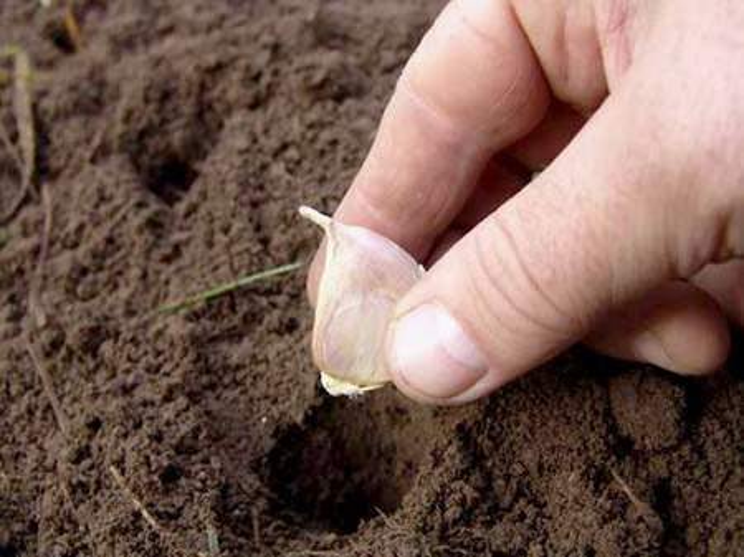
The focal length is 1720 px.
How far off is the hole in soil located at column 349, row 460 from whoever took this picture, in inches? approx. 11.9 inches
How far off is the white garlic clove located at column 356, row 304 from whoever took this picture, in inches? approx. 10.8 inches
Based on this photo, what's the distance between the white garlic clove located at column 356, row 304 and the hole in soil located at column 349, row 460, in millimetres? approx. 39 millimetres
